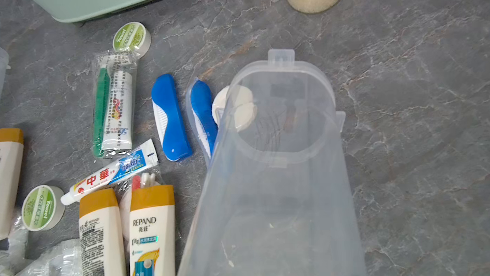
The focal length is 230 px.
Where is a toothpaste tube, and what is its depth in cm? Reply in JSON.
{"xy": [140, 160], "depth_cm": 24.7}
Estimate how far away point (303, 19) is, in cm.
25.2
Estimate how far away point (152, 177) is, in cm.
24.1
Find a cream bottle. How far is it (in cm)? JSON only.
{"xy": [101, 237], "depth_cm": 21.5}
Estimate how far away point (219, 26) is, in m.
0.274
